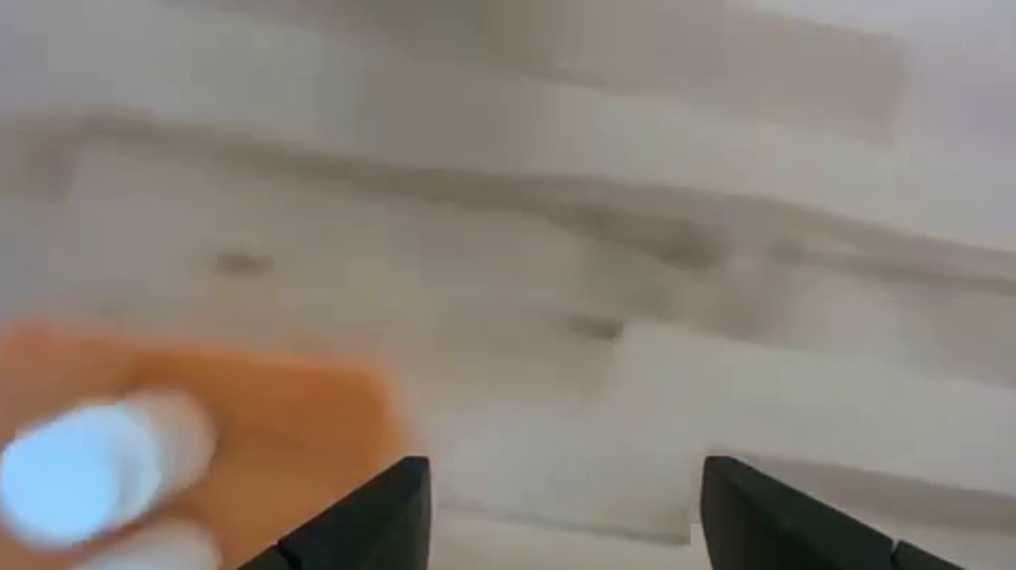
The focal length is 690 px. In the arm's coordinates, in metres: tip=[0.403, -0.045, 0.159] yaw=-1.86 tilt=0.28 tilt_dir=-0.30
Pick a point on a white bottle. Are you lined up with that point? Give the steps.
White bottle: at (96, 463)
Where the gripper would land: (542, 392)
Error right in the picture ≈ -0.135 m
Error up in the picture ≈ -0.014 m
Picture right, in the arm's axes = (cos(yaw), sin(yaw)) = (cos(-1.86), sin(-1.86)) = (-0.285, -0.958)
Picture up, in the arm's axes = (-sin(yaw), cos(yaw)) = (0.958, -0.285)
Move = error right × picture right + error up × picture up = -0.135 × (-0.285, -0.958) + (-0.014) × (0.958, -0.285) = (0.025, 0.133) m
Target = tip + move = (0.403, -0.045) + (0.025, 0.133) = (0.428, 0.088) m
Distance to move = √(0.025² + 0.133²) = 0.135 m
Lined up (within 0.02 m)? 0.135 ≥ 0.02, so no
